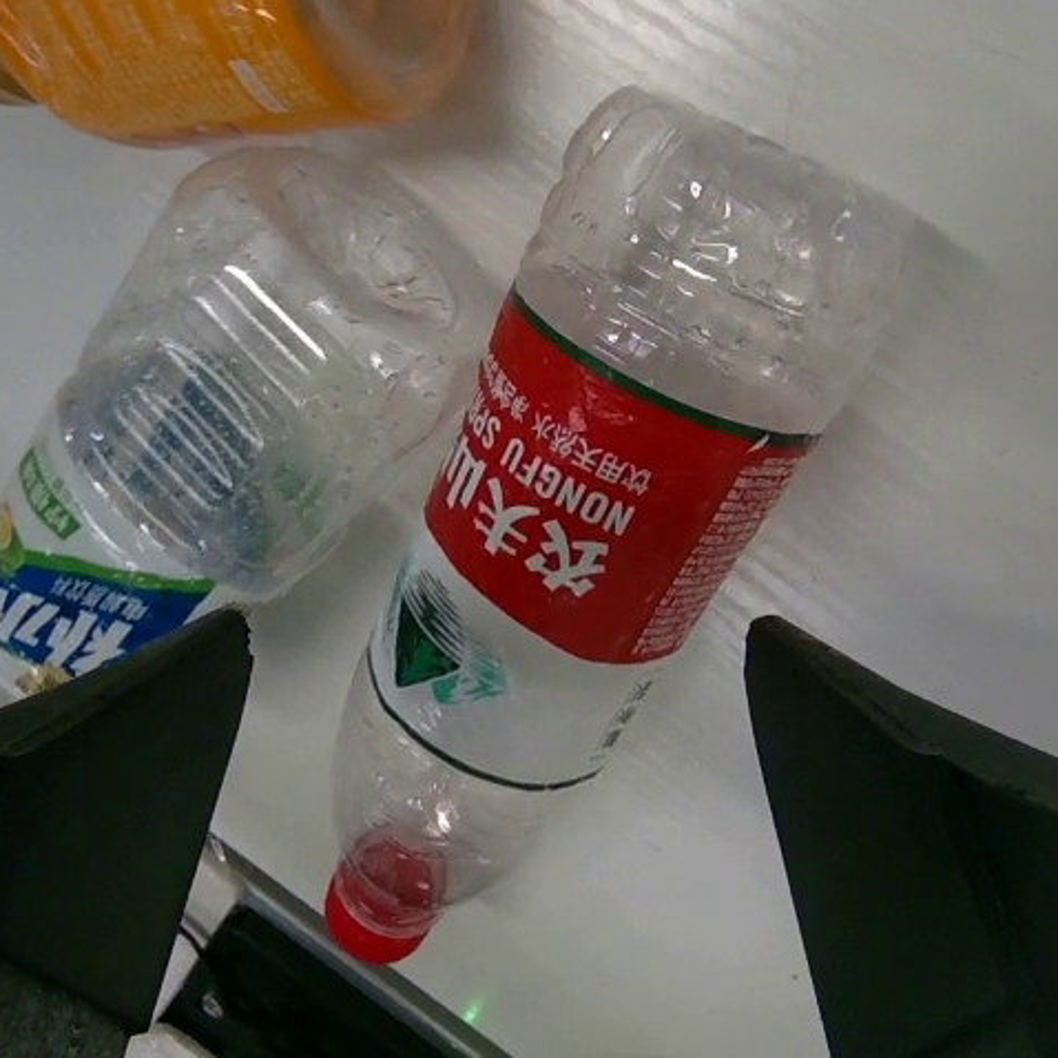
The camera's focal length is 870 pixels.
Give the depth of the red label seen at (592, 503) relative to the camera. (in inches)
Estimated at 5.8 in.
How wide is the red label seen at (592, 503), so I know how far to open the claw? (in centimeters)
Best guess: 5.6 cm.
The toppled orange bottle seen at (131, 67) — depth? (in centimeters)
It's 15.0 cm away.
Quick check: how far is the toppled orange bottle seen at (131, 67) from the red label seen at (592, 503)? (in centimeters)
About 11.0 cm apart.
